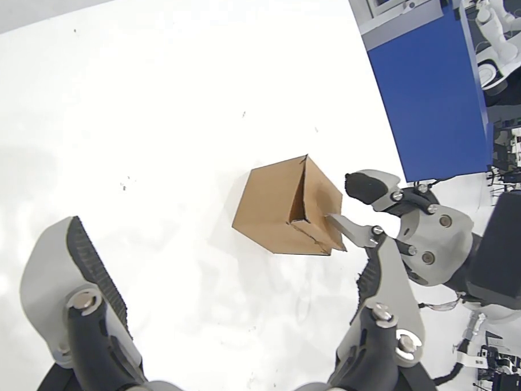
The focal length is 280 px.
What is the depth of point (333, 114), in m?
0.475
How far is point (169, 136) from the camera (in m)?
0.267
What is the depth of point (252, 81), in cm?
34.5
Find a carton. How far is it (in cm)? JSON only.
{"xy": [280, 201], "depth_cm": 27.9}
